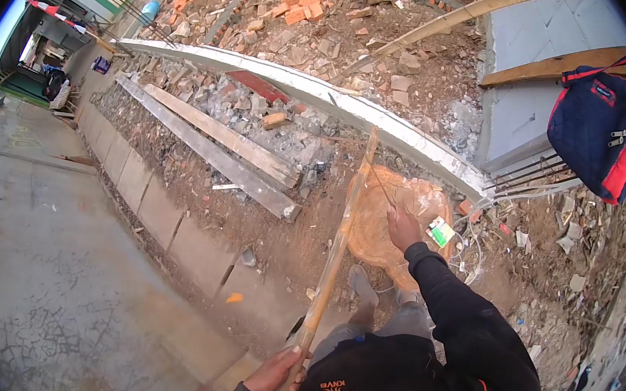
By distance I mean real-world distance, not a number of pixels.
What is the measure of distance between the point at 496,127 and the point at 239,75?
1480 millimetres

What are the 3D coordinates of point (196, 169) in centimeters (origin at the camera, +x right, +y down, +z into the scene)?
(-88.1, -20.2, 162.6)

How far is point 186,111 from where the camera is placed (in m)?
1.681

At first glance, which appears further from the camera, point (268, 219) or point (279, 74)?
point (268, 219)

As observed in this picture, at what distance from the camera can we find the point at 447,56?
3.972 feet

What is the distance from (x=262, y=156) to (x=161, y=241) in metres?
1.219

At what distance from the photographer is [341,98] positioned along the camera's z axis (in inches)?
44.29

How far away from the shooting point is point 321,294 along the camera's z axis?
1.459 ft

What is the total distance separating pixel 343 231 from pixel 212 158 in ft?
4.163

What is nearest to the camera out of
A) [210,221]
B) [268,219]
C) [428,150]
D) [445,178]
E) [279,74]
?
[428,150]

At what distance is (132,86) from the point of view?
2100mm

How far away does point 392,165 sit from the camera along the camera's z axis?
126.1 cm

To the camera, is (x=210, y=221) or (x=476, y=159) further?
(x=210, y=221)

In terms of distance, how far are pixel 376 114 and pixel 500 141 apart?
63.5 cm

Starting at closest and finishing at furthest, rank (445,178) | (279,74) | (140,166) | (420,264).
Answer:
1. (420,264)
2. (445,178)
3. (279,74)
4. (140,166)

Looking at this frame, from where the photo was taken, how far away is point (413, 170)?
4.165 feet

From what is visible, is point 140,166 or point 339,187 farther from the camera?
point 140,166

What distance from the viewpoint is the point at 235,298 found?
1496 mm

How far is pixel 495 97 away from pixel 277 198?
4.664 feet

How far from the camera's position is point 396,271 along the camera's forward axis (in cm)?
71.2

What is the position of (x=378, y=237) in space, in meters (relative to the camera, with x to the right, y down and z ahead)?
(0.213, 0.136, 0.736)

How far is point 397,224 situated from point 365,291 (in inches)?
31.63

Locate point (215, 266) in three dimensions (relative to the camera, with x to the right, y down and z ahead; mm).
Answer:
(-727, 522, 1588)
